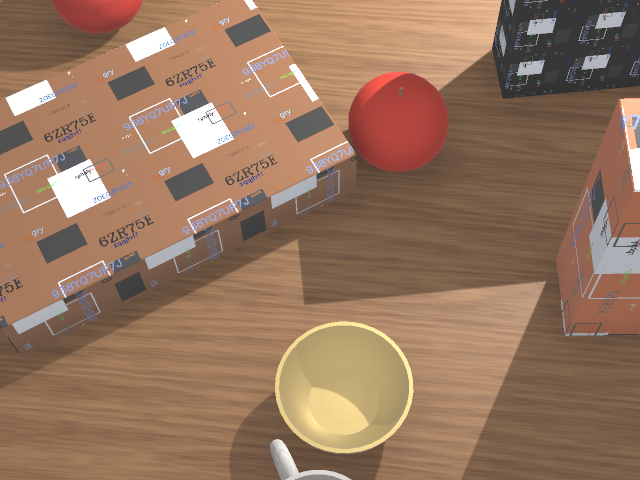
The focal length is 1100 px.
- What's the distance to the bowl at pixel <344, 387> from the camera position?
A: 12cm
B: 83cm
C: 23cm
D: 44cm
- B
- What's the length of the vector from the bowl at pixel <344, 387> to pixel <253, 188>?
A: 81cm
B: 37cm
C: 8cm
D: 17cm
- D
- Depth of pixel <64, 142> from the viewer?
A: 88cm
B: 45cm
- A
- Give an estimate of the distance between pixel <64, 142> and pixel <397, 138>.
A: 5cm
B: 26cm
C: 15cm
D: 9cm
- B
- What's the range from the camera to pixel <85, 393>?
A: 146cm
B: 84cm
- B
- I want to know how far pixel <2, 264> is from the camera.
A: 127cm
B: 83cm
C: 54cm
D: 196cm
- B
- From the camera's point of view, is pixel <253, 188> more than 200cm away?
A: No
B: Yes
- A
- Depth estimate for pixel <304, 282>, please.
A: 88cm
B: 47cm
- A
